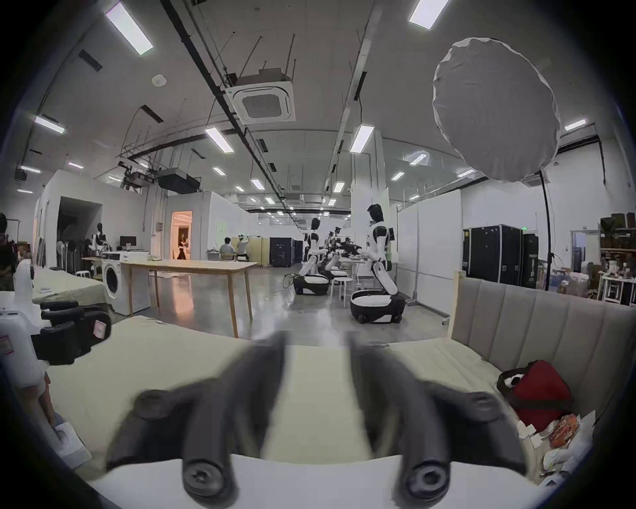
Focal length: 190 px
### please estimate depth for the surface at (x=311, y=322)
Around 231 centimeters

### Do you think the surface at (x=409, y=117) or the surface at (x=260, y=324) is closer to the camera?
The surface at (x=260, y=324)

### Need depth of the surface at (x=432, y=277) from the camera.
Around 254 centimeters

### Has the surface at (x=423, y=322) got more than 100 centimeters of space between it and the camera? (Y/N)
Y

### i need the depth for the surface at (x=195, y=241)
Around 614 centimeters

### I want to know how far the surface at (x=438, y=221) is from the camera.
Around 241 centimeters

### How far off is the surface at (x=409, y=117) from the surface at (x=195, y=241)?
Around 858 centimeters

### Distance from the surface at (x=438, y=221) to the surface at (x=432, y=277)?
Around 86 centimeters

